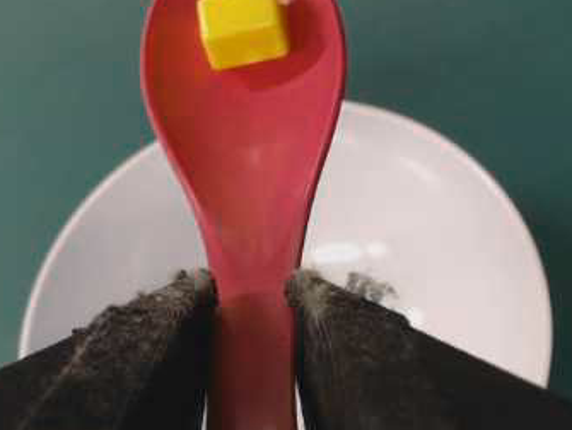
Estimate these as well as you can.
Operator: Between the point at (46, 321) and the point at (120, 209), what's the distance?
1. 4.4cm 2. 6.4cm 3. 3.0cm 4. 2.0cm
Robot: 1. 4.4cm
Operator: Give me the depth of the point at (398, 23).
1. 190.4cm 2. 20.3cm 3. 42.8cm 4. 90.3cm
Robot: 3. 42.8cm
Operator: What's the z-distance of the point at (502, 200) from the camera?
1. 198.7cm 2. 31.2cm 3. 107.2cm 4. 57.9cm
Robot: 2. 31.2cm
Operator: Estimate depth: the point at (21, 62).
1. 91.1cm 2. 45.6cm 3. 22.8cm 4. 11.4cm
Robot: 2. 45.6cm
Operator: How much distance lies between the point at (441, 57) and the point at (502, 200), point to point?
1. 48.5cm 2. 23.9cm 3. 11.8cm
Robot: 3. 11.8cm
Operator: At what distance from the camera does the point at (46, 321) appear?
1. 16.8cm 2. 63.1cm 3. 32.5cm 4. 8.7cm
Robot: 3. 32.5cm
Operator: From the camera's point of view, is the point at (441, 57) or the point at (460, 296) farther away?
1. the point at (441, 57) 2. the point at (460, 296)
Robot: 1. the point at (441, 57)
